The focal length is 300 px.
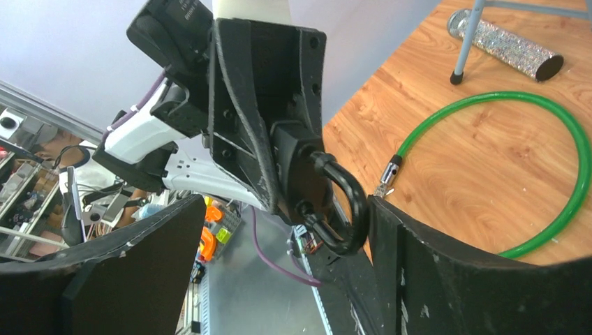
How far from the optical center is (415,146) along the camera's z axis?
546 millimetres

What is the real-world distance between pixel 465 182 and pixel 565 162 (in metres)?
0.115

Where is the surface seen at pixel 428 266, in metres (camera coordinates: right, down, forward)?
(0.035, 0.026, 0.076)

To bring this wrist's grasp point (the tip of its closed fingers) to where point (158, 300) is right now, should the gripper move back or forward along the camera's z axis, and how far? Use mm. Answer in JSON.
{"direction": "back", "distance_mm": 49}

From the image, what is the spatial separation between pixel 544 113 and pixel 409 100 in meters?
0.236

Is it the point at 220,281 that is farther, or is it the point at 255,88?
the point at 220,281

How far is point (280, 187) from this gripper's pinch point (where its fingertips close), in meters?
0.025

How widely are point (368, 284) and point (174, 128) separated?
376mm

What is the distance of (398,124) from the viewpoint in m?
0.602

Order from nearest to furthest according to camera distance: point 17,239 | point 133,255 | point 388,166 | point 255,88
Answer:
point 133,255 < point 255,88 < point 388,166 < point 17,239

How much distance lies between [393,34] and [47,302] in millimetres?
825

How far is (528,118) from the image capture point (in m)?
0.422

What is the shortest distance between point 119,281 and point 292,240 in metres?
0.608

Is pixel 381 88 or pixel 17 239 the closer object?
pixel 381 88

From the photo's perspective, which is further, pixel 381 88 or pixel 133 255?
pixel 381 88

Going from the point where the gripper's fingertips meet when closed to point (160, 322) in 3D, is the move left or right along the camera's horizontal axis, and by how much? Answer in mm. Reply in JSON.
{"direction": "left", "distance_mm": 40}

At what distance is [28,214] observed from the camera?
3638 mm

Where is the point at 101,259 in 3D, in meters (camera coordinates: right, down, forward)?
(-0.047, 0.023, 0.072)

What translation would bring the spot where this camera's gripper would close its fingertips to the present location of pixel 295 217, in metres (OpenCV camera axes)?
(0.007, 0.012, 0.026)

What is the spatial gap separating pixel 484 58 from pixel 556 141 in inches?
8.28

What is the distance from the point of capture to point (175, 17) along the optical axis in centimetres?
24.7

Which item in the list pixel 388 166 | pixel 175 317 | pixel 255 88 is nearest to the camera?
pixel 175 317

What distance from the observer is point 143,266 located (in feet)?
0.299

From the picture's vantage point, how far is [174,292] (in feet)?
0.370

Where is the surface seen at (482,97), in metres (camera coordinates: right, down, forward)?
(0.307, -0.111, 0.482)

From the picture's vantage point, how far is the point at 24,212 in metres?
3.617

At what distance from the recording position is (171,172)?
0.515 m
